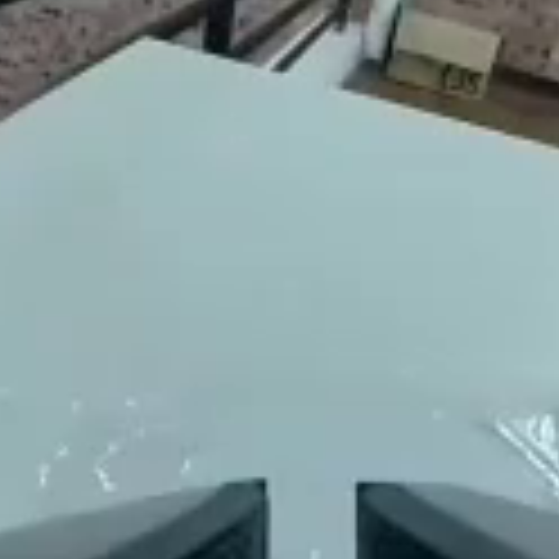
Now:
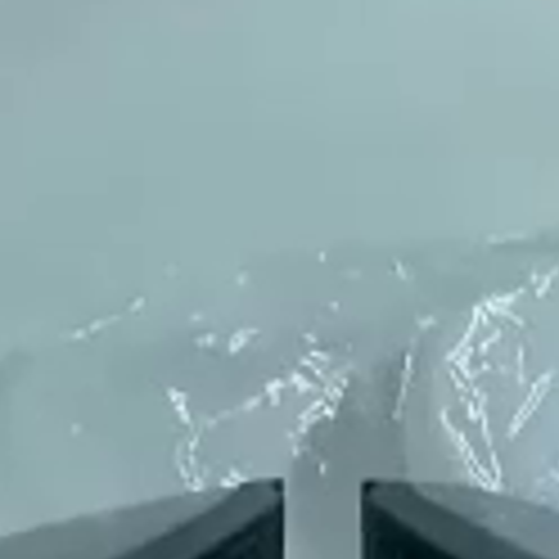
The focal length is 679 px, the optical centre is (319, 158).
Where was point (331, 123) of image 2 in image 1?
[197, 385]
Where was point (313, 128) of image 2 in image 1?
[178, 394]
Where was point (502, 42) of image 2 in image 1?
[390, 245]
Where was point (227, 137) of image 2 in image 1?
[93, 421]
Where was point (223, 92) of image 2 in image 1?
[93, 372]
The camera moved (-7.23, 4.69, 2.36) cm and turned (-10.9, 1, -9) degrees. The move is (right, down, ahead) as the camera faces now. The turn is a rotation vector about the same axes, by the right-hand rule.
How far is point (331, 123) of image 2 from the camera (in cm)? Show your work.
In image 1: (197, 385)
Lens distortion: too large to triangulate
Depth by eye ≈ 26.9 cm
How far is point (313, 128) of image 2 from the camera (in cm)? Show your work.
In image 1: (178, 394)
Lens distortion: too large to triangulate
Depth by eye ≈ 26.2 cm
